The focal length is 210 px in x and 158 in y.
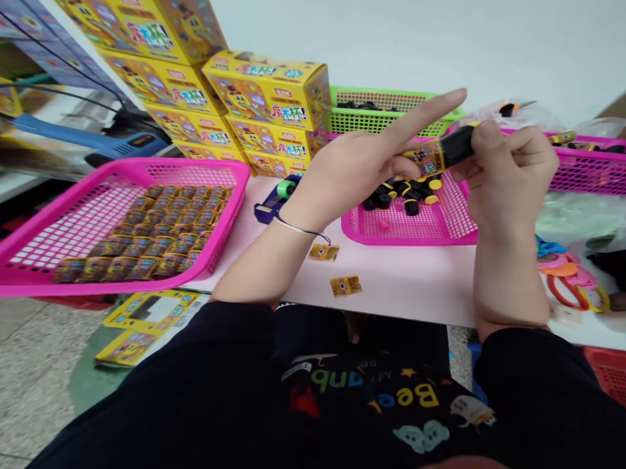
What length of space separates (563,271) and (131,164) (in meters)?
0.909

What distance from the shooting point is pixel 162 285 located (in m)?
0.327

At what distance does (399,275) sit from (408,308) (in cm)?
7.4

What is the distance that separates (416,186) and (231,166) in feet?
1.384

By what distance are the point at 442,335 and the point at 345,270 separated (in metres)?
0.334

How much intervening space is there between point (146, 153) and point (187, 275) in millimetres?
480

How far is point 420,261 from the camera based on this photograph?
37.0cm

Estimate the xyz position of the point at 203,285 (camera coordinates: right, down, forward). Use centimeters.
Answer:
(-17.5, 11.3, 40.7)

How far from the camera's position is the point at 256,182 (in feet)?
1.933

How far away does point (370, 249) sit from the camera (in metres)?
0.401

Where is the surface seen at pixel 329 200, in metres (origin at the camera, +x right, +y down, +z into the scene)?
(0.016, -0.038, 0.177)

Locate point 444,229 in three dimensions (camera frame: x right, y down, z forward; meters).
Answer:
(0.288, -0.014, 0.400)

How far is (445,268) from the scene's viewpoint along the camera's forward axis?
350 mm

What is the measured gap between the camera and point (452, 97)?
0.099 m

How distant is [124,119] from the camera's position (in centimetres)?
76.1

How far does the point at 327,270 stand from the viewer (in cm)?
38.7

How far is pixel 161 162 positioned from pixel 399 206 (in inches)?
20.44

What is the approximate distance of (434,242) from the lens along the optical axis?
295mm
